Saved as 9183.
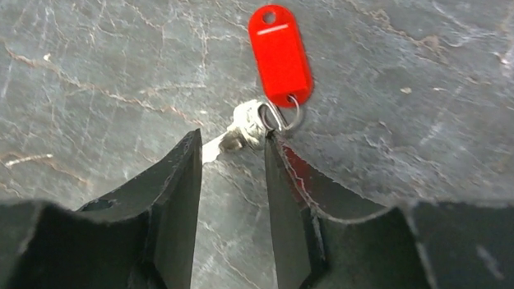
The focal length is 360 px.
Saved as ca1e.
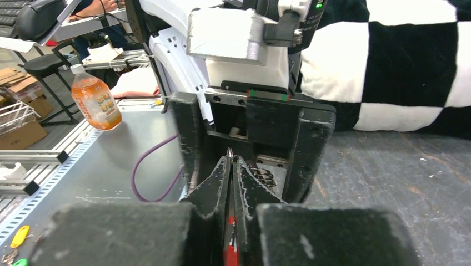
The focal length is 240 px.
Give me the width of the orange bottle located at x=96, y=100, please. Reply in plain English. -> 10.1 cm, roughly.
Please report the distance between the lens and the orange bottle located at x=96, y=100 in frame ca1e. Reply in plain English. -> Approximately 67.7 cm.
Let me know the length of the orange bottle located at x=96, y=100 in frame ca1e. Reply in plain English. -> It measures roughly 20.3 cm.
